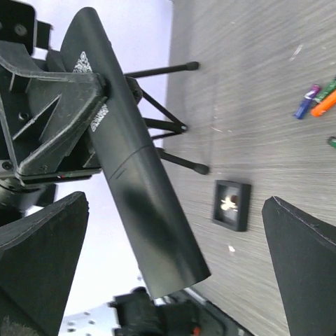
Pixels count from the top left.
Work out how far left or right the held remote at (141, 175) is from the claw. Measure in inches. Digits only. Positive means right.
-0.6
